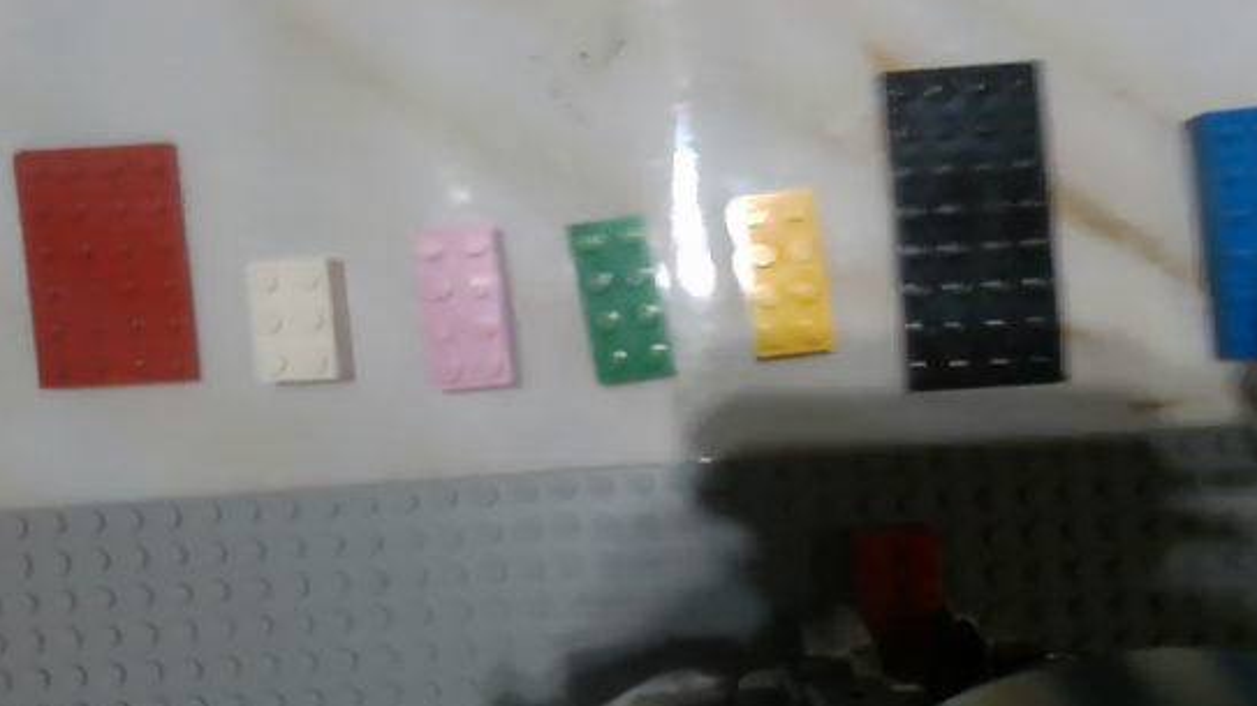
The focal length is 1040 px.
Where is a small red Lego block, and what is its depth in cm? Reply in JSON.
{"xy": [96, 193], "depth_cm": 21.0}
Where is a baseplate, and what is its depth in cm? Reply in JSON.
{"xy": [246, 653], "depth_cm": 21.7}
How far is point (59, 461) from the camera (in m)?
0.21
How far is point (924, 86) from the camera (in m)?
0.21
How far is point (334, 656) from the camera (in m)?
0.21
